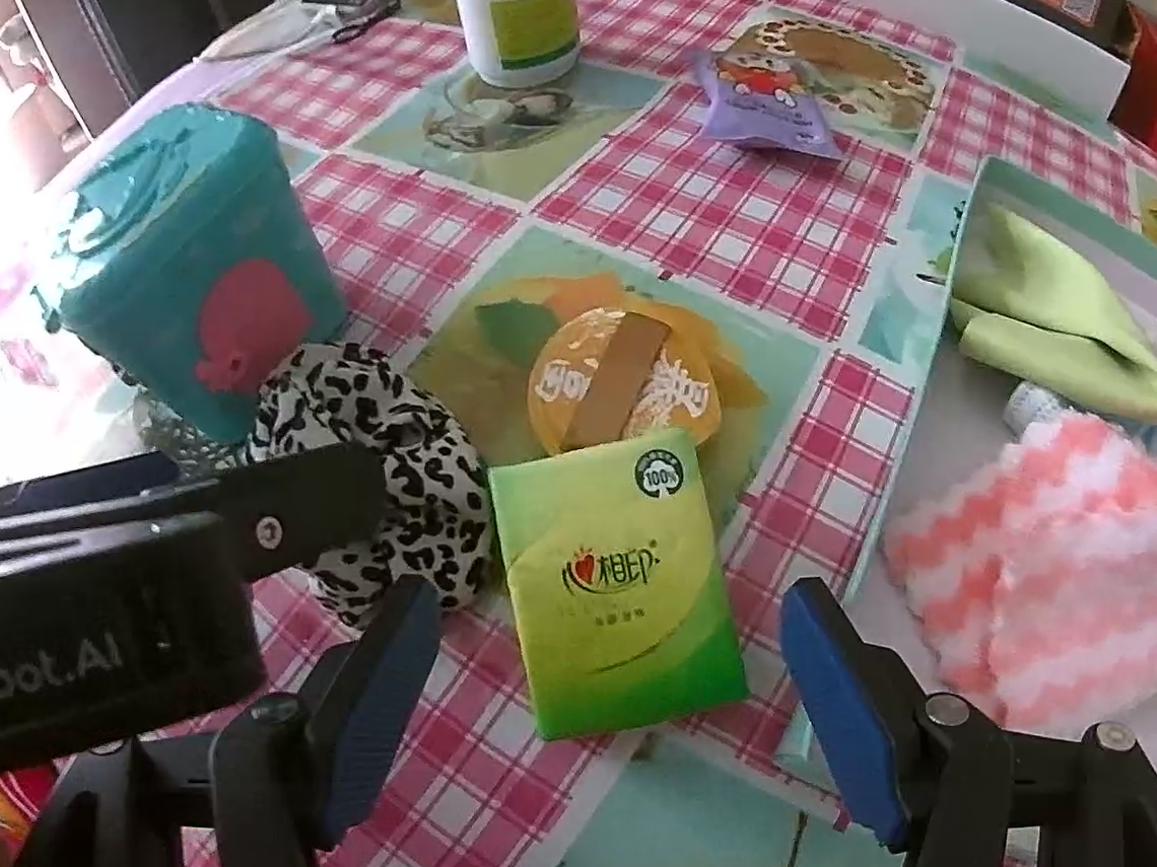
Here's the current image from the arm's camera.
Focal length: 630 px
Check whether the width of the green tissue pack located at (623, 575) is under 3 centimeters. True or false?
false
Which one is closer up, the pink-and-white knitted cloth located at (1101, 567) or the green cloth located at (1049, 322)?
the pink-and-white knitted cloth
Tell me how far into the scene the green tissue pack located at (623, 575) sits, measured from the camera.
0.128 meters
